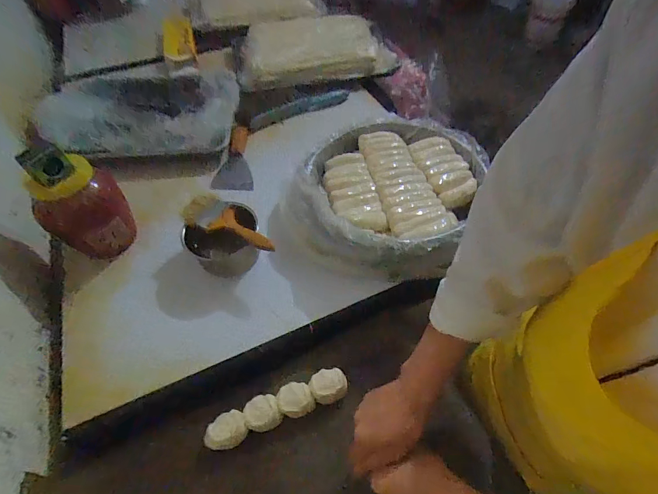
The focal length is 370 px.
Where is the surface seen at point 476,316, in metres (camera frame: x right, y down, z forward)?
(0.172, 0.080, 0.418)

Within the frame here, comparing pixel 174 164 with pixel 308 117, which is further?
pixel 308 117

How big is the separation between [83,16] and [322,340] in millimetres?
1418

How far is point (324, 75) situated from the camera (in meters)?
1.05

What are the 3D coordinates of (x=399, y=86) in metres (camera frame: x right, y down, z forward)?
(0.342, -0.771, 1.735)

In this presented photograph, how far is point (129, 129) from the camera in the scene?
3.177 feet

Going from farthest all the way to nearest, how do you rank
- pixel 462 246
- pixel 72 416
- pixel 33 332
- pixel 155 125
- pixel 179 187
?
pixel 155 125, pixel 179 187, pixel 33 332, pixel 72 416, pixel 462 246

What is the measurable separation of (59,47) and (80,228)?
3.616ft

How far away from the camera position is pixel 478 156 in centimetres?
75.7

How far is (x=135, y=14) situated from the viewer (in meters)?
1.29

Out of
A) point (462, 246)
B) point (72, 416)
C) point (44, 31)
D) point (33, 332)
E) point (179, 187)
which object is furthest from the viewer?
point (44, 31)

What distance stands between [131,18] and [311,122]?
809mm

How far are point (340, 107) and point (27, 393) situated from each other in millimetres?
905

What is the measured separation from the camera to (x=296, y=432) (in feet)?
1.90

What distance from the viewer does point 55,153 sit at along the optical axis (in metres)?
0.60

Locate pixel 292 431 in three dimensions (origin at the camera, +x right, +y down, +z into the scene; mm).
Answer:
(-56, 287, 578)

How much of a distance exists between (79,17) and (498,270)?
1595mm

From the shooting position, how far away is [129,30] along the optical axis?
52.32 inches

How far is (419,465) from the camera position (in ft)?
1.49

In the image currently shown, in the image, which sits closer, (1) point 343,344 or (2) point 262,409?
(2) point 262,409

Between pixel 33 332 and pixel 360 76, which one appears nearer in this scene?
pixel 33 332

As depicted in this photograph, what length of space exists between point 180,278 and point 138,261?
114mm

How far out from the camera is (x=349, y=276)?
0.68 meters
